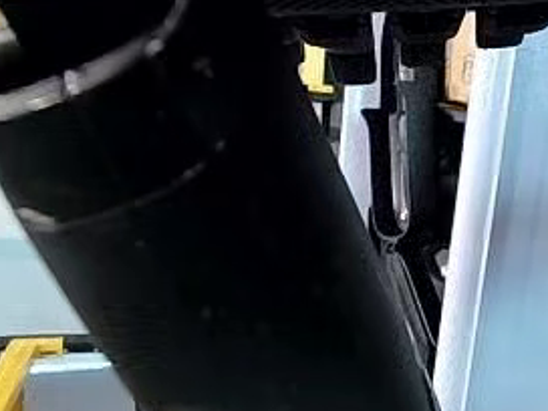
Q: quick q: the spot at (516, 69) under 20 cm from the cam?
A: no
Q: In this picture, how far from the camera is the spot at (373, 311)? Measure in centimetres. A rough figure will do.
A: 8 cm
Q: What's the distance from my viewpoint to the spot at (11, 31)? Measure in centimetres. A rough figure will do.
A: 6 cm
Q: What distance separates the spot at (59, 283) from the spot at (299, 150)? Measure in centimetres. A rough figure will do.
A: 3 cm
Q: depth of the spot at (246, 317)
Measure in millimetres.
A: 68 mm
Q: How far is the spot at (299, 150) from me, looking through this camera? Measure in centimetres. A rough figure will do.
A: 7 cm
